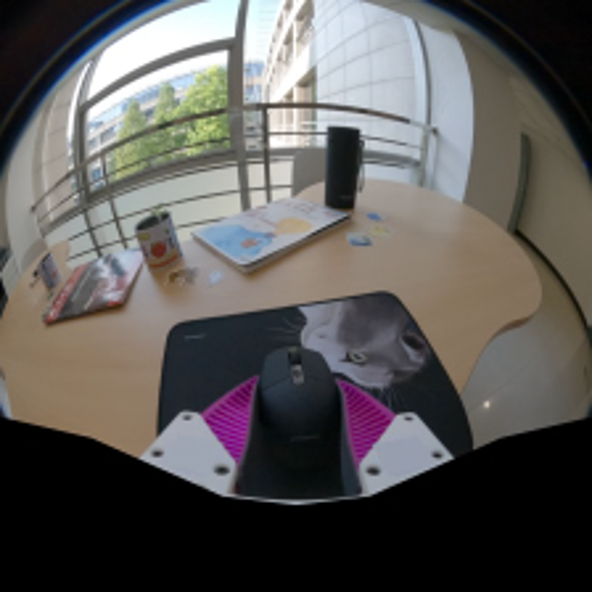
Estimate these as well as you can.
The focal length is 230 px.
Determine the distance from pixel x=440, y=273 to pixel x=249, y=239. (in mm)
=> Approx. 340 mm
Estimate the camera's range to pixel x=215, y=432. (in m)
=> Approx. 0.084 m
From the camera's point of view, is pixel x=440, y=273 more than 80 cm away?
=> No
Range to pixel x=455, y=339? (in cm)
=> Approx. 23.8 cm
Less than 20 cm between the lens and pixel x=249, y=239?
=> No
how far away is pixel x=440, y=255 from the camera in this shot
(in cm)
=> Approx. 38.6 cm
